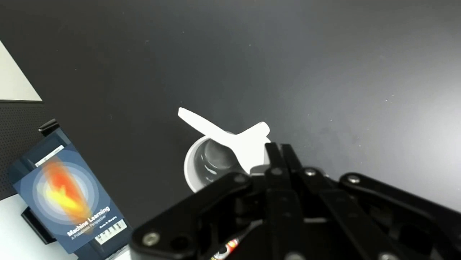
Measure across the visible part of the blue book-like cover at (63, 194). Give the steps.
Actual size ≈ 23.4 cm
Opposite edges: (42, 164), (94, 237)
Size in the image = √((94 - 42)² + (237 - 164)²) = 90 px
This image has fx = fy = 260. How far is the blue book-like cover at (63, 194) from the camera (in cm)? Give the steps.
Distance from the camera = focal length × actual size / size in the image = 260 × 23.4 / 90 = 67.6 cm
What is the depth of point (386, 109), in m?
0.437
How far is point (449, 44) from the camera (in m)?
0.427
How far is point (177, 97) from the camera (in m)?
0.435
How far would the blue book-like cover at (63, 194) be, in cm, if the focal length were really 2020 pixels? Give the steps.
Distance from the camera = focal length × actual size / size in the image = 2020 × 23.4 / 90 = 525.2 cm
